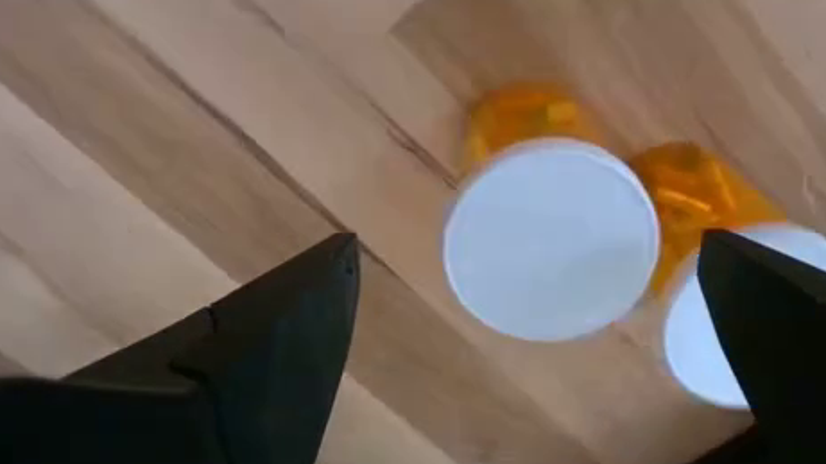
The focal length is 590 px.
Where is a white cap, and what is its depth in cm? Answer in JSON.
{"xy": [552, 223], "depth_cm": 11.8}
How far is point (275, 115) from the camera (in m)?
0.177
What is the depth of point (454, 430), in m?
0.224
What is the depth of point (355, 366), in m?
0.212
